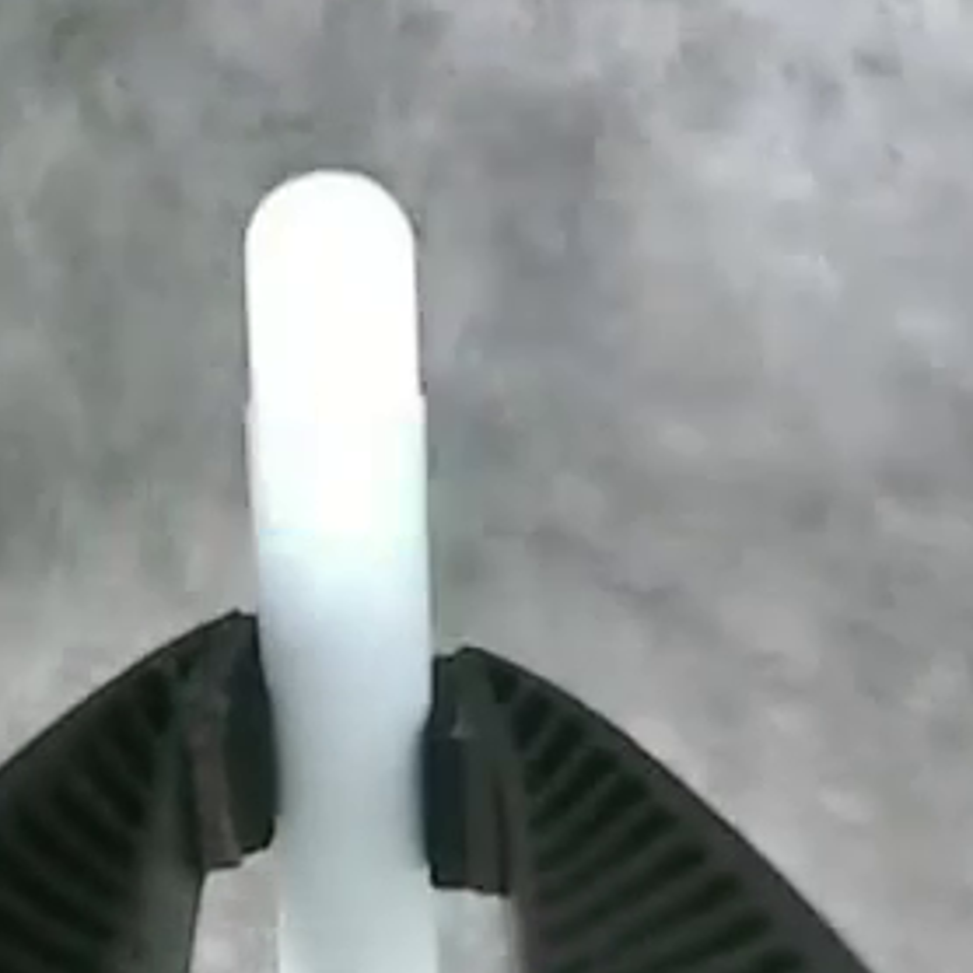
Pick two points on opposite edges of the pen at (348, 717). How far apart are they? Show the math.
True size ≈ 1.2 cm
Opposite edges: (276, 719), (430, 716)
Size in the image = sqrt((430 - 276)^2 + (719 - 716)^2) = 154 px
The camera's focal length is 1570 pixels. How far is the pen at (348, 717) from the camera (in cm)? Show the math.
Depth = focal length * true size / size in the image = 1570 * 1.2 / 154 = 12.2 cm
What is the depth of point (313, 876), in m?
0.13
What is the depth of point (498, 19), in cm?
13.7
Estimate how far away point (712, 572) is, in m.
0.15
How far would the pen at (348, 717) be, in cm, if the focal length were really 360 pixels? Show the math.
Depth = focal length * true size / size in the image = 360 * 1.2 / 154 = 2.8 cm
